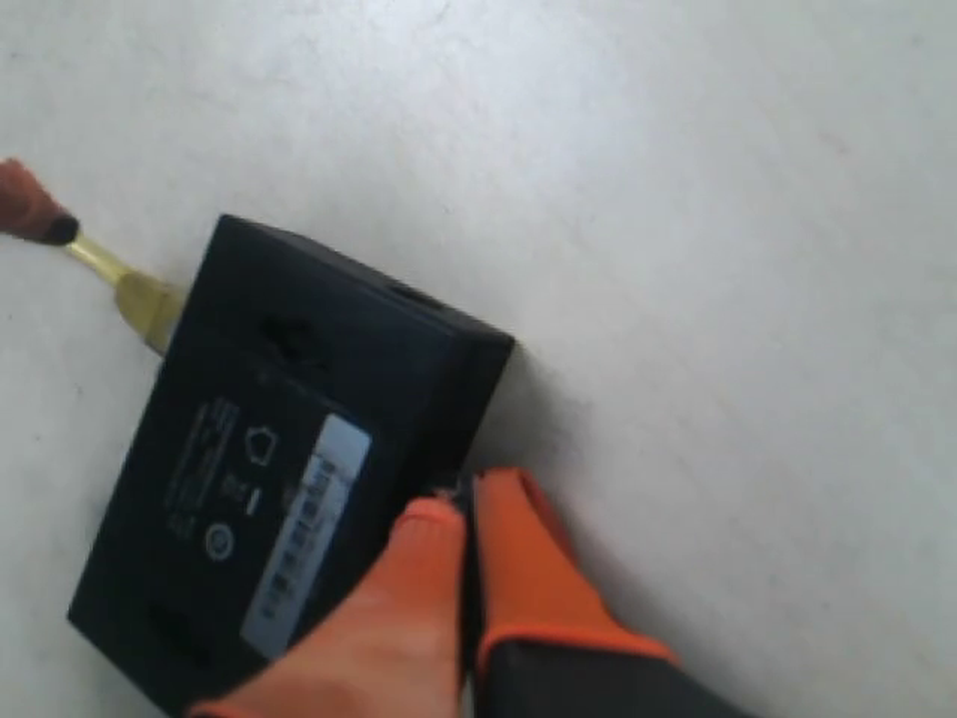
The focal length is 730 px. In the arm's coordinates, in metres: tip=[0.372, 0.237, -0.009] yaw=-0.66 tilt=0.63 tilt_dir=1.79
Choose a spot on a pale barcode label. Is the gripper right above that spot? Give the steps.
Pale barcode label: at (337, 459)
Spot straight below the gripper: (473, 527)
Error right in the image: about -0.008 m
Error up in the image: about 0.013 m
Image right, in the arm's axes = (cos(yaw), sin(yaw)) = (cos(-0.66), sin(-0.66)) = (0.790, -0.613)
Image up, in the arm's axes = (-sin(yaw), cos(yaw)) = (0.613, 0.790)
Move = error right * image right + error up * image up = -0.008 * (0.790, -0.613) + 0.013 * (0.613, 0.790) = (0.002, 0.015) m
Goal = tip + move = (0.372, 0.237) + (0.002, 0.015) = (0.374, 0.252) m
Length of the move = sqrt(0.002^2 + 0.015^2) = 0.015 m
Lined up (within 0.02 m)? 0.015 < 0.02, so yes
